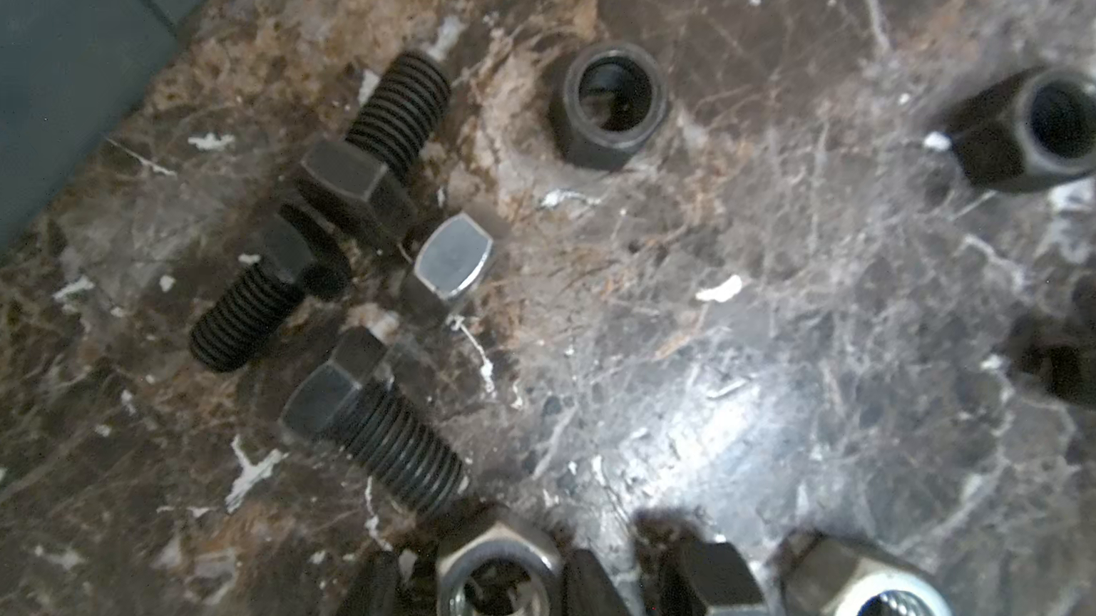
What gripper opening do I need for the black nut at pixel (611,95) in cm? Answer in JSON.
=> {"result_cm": 2.0}
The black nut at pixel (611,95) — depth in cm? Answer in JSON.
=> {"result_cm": 10.3}
